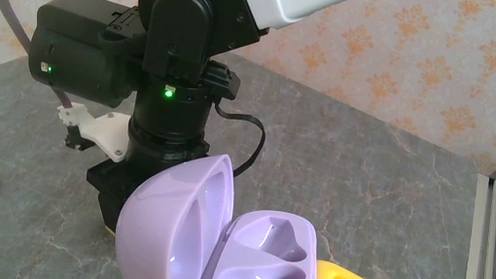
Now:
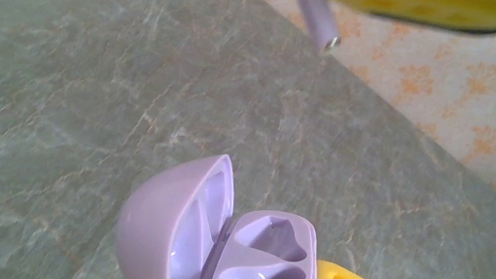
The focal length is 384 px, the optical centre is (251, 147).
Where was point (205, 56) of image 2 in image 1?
hidden
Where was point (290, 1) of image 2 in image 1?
[265, 50]
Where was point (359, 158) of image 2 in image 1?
[332, 165]
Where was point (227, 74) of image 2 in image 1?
[216, 129]
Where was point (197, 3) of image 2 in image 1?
hidden
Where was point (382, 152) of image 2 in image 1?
[355, 154]
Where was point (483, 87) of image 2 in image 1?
[436, 78]
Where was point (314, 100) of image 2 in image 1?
[291, 129]
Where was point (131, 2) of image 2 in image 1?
hidden
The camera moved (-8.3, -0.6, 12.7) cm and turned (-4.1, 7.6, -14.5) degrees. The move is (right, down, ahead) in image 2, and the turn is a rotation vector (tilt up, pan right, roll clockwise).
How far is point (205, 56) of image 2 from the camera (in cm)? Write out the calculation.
In image 1: hidden, so can't triangulate
Depth by eye ≈ 42.1 cm
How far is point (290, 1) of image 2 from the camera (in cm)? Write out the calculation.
In image 1: (265, 50)
Lens distortion: small
Without the rotation = (265, 50) rotated by (4.1, -7.6, 14.5) degrees = (242, 21)
Shift in x = 242 − 290 = -48 px
Pixels from centre = 242 − 251 = -9 px
Depth = (focal length × move right − pixels from centre × move ahead) / shift = (384 × (-8.3) − (-9) × 12.7) / (-48) = (-3187.2 − (-114.3)) / (-48) = -3072.9 / (-48) = 64.0 cm
